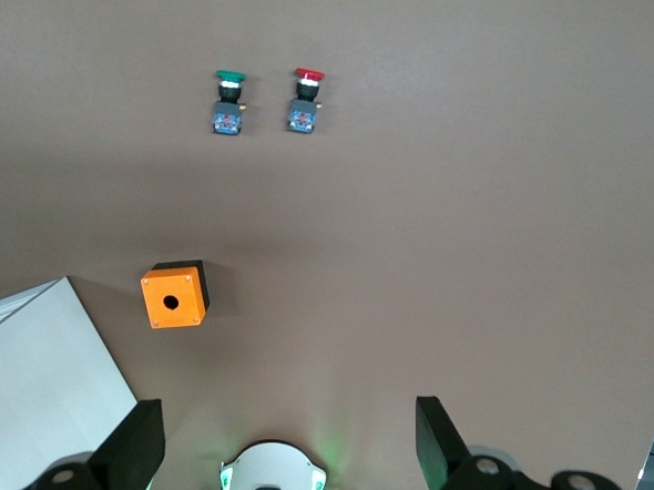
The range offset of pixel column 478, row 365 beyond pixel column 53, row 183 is 110 mm.
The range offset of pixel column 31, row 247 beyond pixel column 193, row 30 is 84 mm.
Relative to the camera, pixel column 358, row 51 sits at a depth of 562 mm.
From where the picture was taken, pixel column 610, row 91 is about 584 mm away.
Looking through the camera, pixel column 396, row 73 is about 572 mm away.
